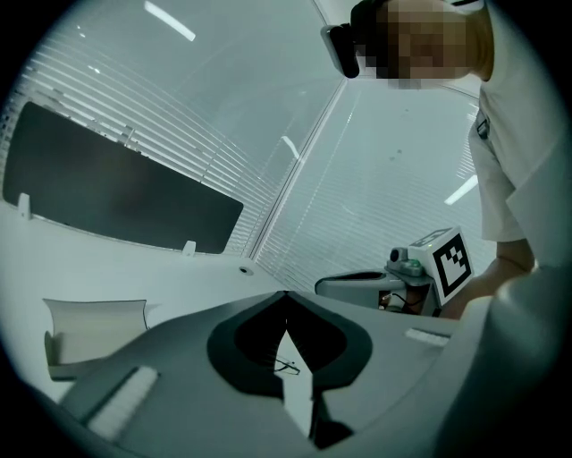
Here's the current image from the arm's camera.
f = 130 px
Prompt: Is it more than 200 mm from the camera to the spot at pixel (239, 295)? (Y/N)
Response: Y

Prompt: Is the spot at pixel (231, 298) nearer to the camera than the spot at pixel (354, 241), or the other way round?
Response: the spot at pixel (231, 298)

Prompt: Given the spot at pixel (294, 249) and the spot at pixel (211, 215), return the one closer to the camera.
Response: the spot at pixel (211, 215)

